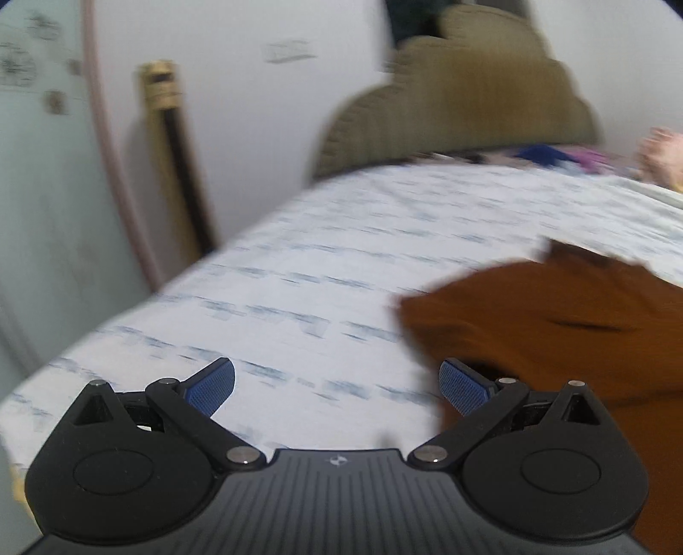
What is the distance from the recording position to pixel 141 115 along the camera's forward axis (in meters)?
0.88

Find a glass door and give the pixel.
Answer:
(39, 171)

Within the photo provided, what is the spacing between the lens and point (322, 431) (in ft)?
0.63

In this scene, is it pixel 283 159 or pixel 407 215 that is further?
pixel 283 159

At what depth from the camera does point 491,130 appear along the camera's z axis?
126.2cm

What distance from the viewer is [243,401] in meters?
0.22

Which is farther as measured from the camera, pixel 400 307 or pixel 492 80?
pixel 492 80

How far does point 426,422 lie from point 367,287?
16.8cm

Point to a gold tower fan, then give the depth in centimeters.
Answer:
(171, 150), 78.4 centimeters

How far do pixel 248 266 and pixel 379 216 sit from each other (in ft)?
0.72

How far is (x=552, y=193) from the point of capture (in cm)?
51.6

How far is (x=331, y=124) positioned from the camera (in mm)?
1101

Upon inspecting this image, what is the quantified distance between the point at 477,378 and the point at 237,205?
118.0 centimetres

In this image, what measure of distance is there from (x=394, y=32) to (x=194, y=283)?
1.38m

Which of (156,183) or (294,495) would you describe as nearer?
(294,495)

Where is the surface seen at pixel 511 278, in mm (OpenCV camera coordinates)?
(180, -7, 296)

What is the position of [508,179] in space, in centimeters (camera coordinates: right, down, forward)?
(36.9, -22.6, 59.0)

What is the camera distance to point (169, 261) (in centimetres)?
114.2

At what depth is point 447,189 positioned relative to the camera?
22.65 inches
